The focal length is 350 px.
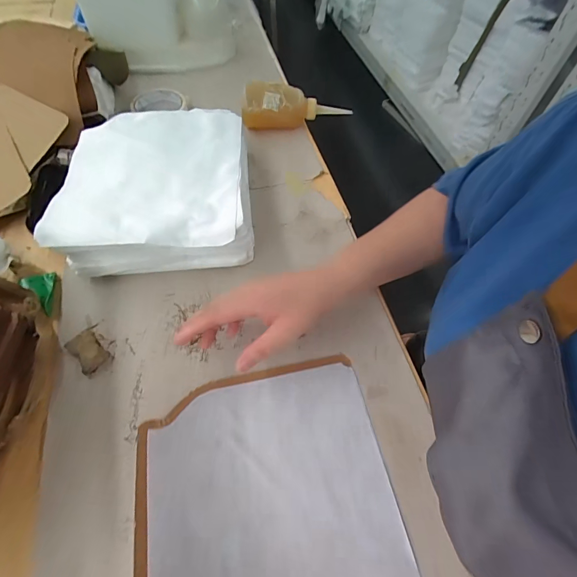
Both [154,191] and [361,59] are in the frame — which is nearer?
[154,191]

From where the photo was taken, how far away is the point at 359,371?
14.53 inches

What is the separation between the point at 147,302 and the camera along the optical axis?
406 mm

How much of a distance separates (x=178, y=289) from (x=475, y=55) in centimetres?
182.3

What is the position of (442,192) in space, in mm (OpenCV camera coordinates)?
(177, -111, 399)

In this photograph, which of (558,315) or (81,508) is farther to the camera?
(81,508)

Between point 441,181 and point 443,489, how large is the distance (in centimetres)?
32.1

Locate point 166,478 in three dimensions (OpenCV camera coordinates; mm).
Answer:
(-101, 158, 286)

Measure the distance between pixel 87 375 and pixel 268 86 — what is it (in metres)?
0.468

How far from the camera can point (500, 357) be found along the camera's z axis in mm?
232

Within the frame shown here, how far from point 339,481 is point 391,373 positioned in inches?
4.70

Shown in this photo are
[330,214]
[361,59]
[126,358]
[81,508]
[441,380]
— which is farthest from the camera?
[361,59]

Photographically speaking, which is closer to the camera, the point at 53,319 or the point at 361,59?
the point at 53,319

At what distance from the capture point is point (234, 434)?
1.059 ft

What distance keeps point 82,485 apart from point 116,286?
0.208m

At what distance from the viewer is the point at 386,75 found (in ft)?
7.343

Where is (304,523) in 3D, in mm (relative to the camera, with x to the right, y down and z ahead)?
(13, 196, 288)

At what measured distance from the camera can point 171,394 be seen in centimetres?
35.7

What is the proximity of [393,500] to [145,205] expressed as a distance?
38.9 cm

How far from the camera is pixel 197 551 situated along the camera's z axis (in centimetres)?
25.9

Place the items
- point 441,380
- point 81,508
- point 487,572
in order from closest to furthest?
point 487,572, point 441,380, point 81,508

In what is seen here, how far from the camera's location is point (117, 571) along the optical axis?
0.283m

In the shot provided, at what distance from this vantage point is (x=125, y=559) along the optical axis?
286 millimetres
